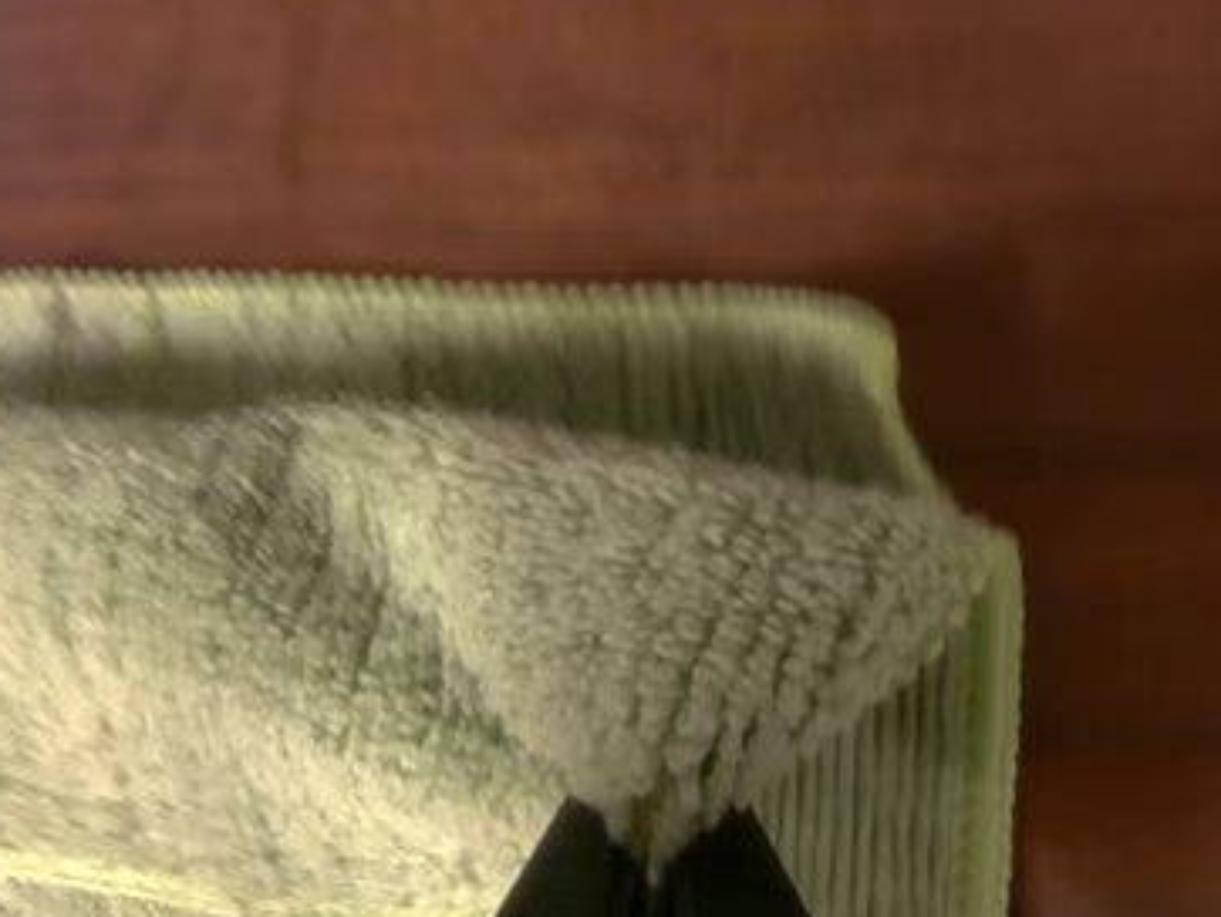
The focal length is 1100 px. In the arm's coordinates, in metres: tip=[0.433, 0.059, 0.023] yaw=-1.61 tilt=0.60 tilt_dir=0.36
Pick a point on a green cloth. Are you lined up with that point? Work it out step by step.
Green cloth: pixel (143, 595)
Spot straight below the gripper: (722, 783)
Error right in the picture ≈ -0.066 m
Error up in the picture ≈ 0.021 m
Picture right, in the arm's axes = (cos(yaw), sin(yaw)) = (cos(-1.61), sin(-1.61)) = (-0.039, -0.999)
Picture up, in the arm's axes = (-sin(yaw), cos(yaw)) = (0.999, -0.039)
Move = error right × picture right + error up × picture up = -0.066 × (-0.039, -0.999) + 0.021 × (0.999, -0.039) = (0.024, 0.065) m
Target = tip + move = (0.433, 0.059) + (0.024, 0.065) = (0.457, 0.124) m
Distance to move = √(0.024² + 0.065²) = 0.069 m
Lined up (within 0.02 m)? 0.069 ≥ 0.02, so no
